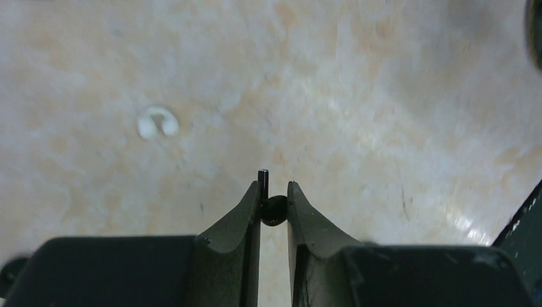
Question: How far is pixel (427,230) to the glossy black earbud at (273,210)?
A. 6.9 in B. 4.0 in
Answer: A

Question: Taking 4 in as the threshold, is pixel (268,93) beyond it from the camera?
A. Yes B. No
Answer: A

Question: Straight-line distance, the white earbuds at (156,123) to pixel (488,119)?
A. 17.1 in B. 7.3 in C. 4.8 in D. 11.2 in
Answer: D

Question: Which object has the greater depth, the white earbuds at (156,123) or the glossy black earbud at (273,210)?
A. the white earbuds B. the glossy black earbud
Answer: A

